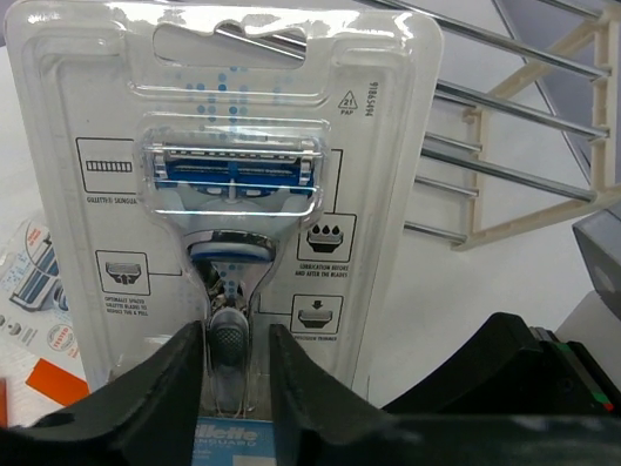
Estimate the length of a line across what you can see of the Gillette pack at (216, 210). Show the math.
Actual size ~ 10.4 cm
Opposite edges: (44, 204), (403, 217)
Size in pixels = sqrt((403 - 44)**2 + (217 - 204)**2) = 359 px
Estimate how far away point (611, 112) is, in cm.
38.9
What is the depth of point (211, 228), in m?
0.13
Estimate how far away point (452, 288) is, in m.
0.55
